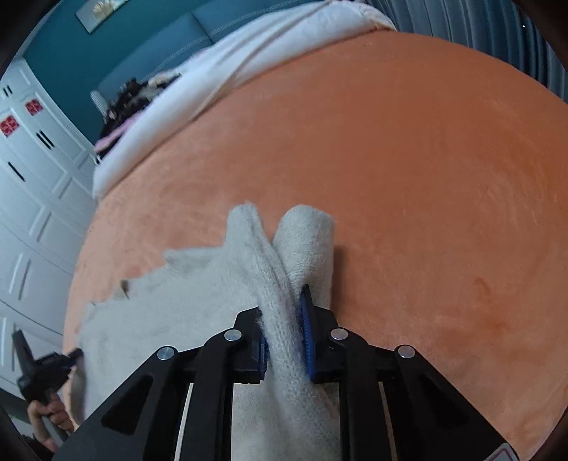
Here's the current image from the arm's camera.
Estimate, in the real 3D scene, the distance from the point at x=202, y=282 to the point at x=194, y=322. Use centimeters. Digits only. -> 4.4
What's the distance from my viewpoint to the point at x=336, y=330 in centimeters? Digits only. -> 8.1
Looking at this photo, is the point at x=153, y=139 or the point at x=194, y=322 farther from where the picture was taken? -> point at x=153, y=139
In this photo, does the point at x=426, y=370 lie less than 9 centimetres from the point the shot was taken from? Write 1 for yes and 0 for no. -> 1
